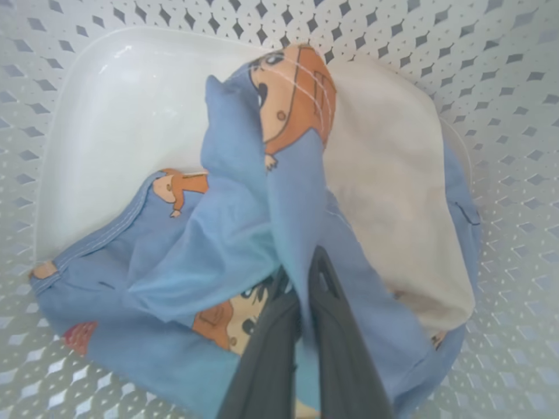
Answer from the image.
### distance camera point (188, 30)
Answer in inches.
About 6.3 in from the camera.

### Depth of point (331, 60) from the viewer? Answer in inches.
About 6.0 in from the camera.

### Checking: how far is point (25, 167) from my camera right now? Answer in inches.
6.5 in from the camera.

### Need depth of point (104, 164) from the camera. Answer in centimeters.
I'd say 18.1 cm.

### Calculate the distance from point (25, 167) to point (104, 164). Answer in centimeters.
Close to 3.7 cm.

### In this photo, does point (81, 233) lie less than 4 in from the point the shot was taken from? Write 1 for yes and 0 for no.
0

